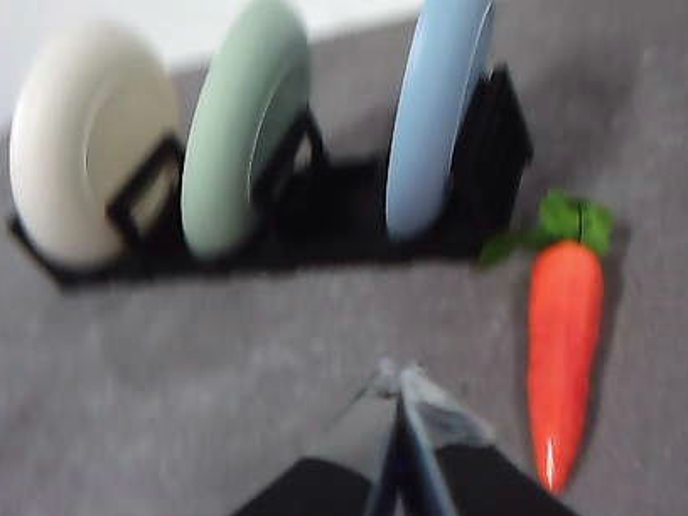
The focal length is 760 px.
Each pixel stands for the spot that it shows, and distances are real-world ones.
Estimate the distance that separates point column 451, row 346 and point column 661, row 93. Tell me briefly.
Roughly 26.0cm in a straight line.
Distance of point column 451, row 346 from the lens? Tell me briefly.
About 44.8cm.
Camera-to-point column 661, row 93 range? Tell me briefly.
Around 54.2cm.
